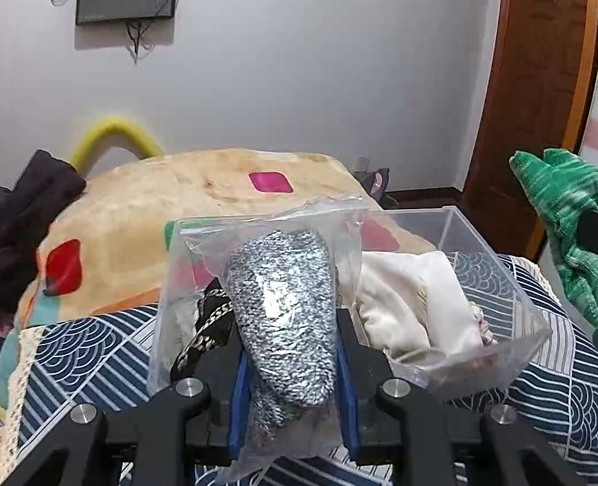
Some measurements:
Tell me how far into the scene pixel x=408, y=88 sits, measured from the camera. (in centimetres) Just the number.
177.9
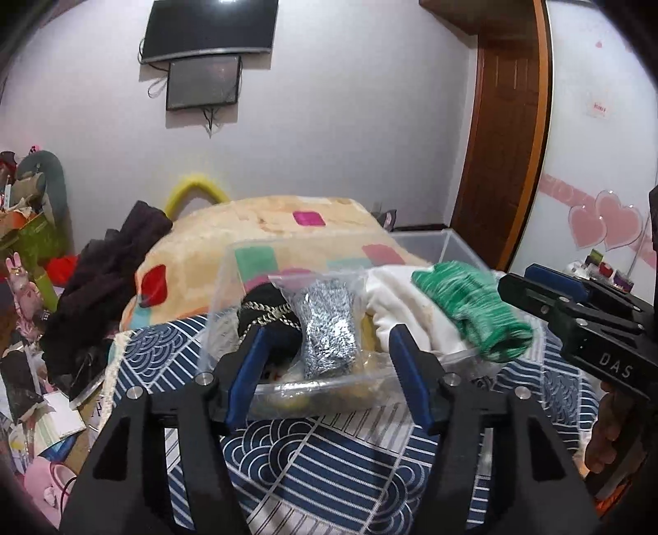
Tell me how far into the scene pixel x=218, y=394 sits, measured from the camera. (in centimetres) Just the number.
7.0
